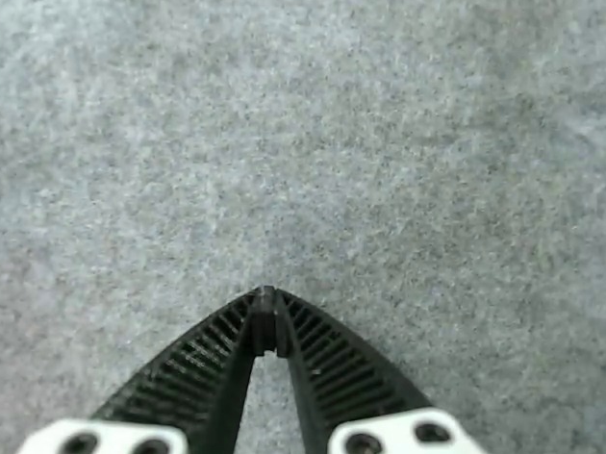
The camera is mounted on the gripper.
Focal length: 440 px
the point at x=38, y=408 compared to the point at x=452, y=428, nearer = point at x=452, y=428
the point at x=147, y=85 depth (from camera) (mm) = 142
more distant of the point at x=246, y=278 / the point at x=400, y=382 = point at x=246, y=278
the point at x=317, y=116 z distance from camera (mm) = 142
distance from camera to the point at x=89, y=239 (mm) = 138
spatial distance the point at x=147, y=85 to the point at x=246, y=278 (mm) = 71
